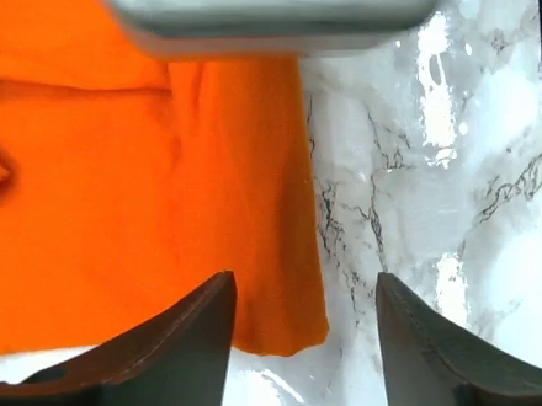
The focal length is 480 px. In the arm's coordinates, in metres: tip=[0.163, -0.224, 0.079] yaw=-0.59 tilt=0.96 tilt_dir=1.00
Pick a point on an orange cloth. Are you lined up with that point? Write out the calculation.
Orange cloth: at (101, 175)
Where the gripper would land if lowered vertically: (311, 277)
Gap right in the image ≈ -0.093 m
Gap up in the image ≈ 0.046 m
Image right, in the arm's axes = (cos(yaw), sin(yaw)) = (cos(-0.59), sin(-0.59)) = (0.831, -0.556)
Image up, in the arm's axes = (-sin(yaw), cos(yaw)) = (0.556, 0.831)
Move = gap right × image right + gap up × image up = -0.093 × (0.831, -0.556) + 0.046 × (0.556, 0.831) = (-0.052, 0.090) m
New position = tip + move = (0.163, -0.224) + (-0.052, 0.090) = (0.111, -0.134) m
Length of the move = √((-0.052)² + 0.090²) = 0.104 m
Lined up (within 0.02 m)? 0.104 ≥ 0.02, so no
